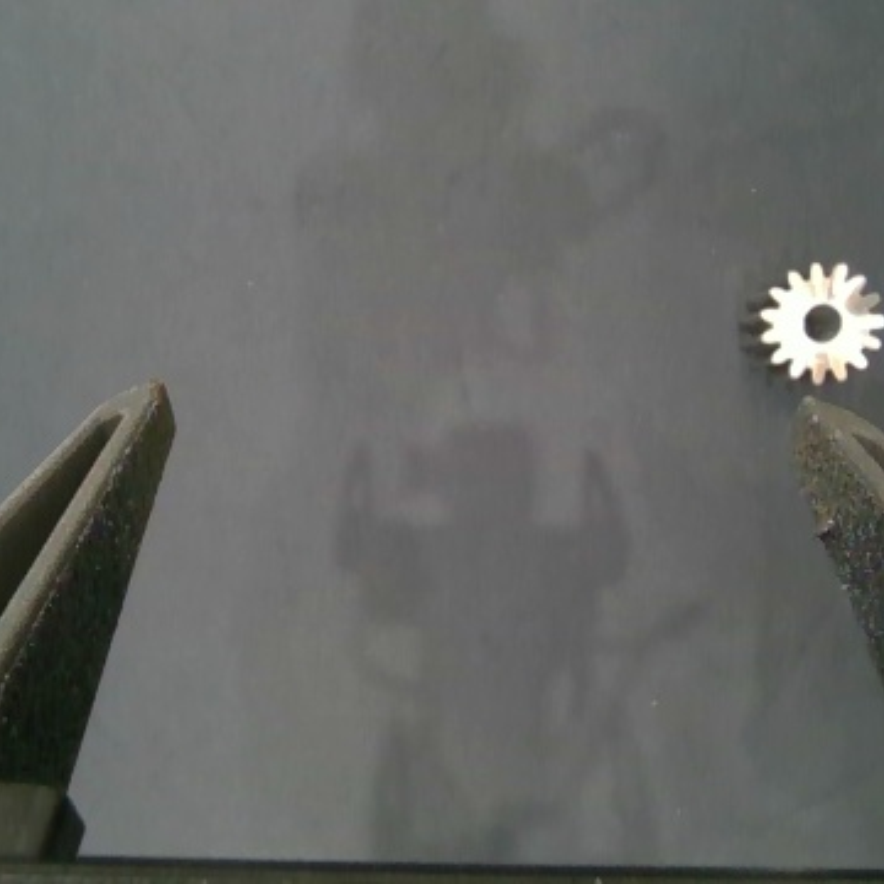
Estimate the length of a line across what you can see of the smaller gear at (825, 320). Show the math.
Real span ~ 4.7 cm
Edges: (771, 351), (872, 295)
Span in the image = sqrt((872 - 771)**2 + (351 - 295)**2) = 115 px
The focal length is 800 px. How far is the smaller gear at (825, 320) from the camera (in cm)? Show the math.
Depth = focal length * real span / span in the image = 800 * 4.7 / 115 = 32.7 cm
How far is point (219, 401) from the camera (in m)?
0.387
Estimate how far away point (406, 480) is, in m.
0.382
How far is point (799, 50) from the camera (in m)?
0.357
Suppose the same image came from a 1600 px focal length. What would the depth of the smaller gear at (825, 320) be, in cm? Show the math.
Depth = focal length * real span / span in the image = 1600 * 4.7 / 115 = 65.4 cm
